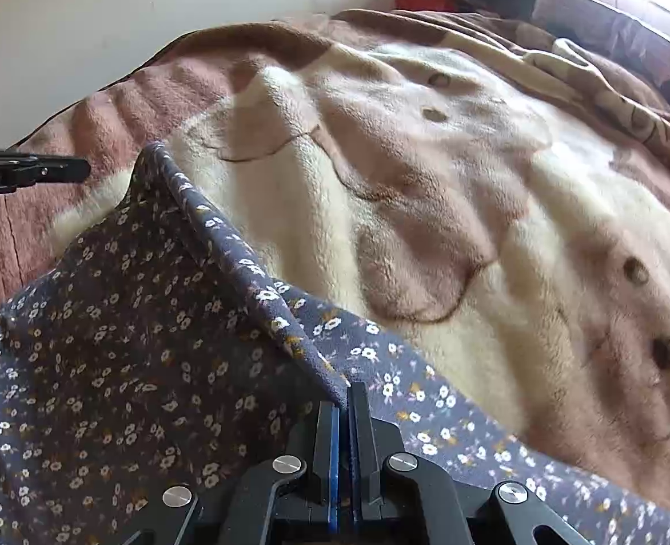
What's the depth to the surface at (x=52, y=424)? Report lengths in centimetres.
16.1 centimetres
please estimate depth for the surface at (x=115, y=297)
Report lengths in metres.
0.228 metres
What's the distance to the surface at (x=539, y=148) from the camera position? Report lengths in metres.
0.340 metres
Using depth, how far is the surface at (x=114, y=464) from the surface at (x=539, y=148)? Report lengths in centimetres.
48.8 centimetres
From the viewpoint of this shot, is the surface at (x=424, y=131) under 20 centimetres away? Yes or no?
no
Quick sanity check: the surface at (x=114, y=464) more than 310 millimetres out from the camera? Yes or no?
no
